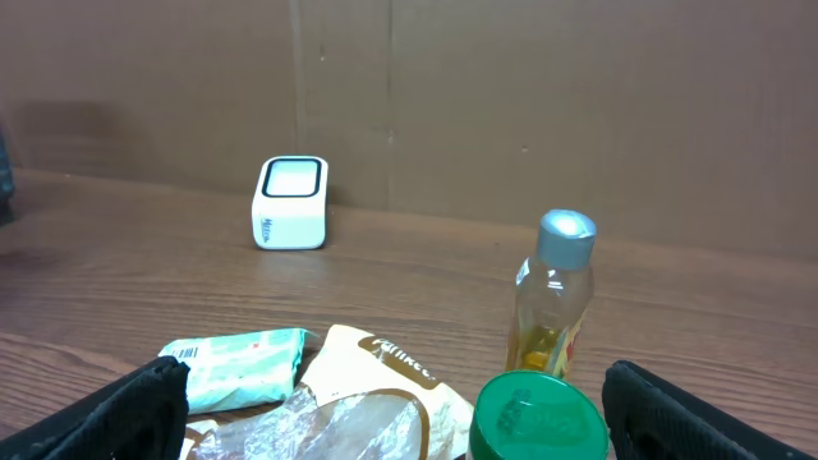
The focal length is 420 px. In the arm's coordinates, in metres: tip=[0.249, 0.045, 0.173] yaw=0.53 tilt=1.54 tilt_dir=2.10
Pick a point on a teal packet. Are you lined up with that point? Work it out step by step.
Teal packet: pixel (243, 364)
Where the gripper would land if lowered vertically: below the image
Offset right in the image ≈ -0.119 m
Offset up in the image ≈ 0.163 m
Image right, in the arm's axes = (cos(yaw), sin(yaw)) = (cos(0.53), sin(0.53)) = (0.863, 0.506)
Image up, in the arm's axes = (-sin(yaw), cos(yaw)) = (-0.506, 0.863)
Move = offset right × image right + offset up × image up = -0.119 × (0.863, 0.506) + 0.163 × (-0.506, 0.863) = (-0.185, 0.080) m
New position = tip + move = (0.249, 0.045) + (-0.185, 0.080) = (0.064, 0.125) m
Length of the move = √((-0.185)² + 0.080²) = 0.202 m
Lined up (within 0.02 m)? 0.202 ≥ 0.02, so no
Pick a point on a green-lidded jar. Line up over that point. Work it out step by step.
Green-lidded jar: pixel (538, 421)
Where the gripper would land if lowered vertically: below the image
Offset right in the image ≈ 0.070 m
Offset up in the image ≈ 0.074 m
Image right, in the arm's axes = (cos(yaw), sin(yaw)) = (cos(0.53), sin(0.53)) = (0.863, 0.506)
Image up, in the arm's axes = (-sin(yaw), cos(yaw)) = (-0.506, 0.863)
Move = offset right × image right + offset up × image up = 0.070 × (0.863, 0.506) + 0.074 × (-0.506, 0.863) = (0.023, 0.099) m
New position = tip + move = (0.249, 0.045) + (0.023, 0.099) = (0.272, 0.144) m
Length of the move = √(0.023² + 0.099²) = 0.102 m
Lined up before moving (within 0.02 m)? 0.102 ≥ 0.02, so no
